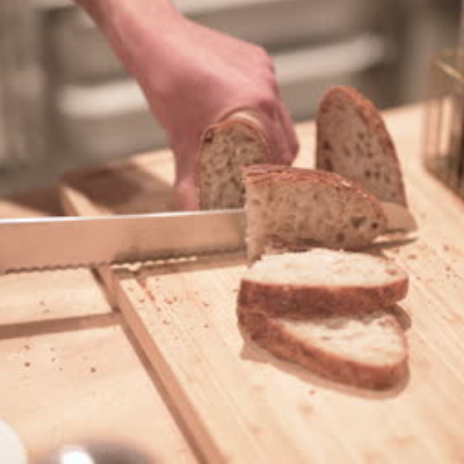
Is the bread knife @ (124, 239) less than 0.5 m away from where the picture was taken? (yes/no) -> No.
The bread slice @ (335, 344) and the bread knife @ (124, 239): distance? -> 0.155 m.
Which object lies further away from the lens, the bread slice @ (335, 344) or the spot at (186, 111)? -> The spot at (186, 111).
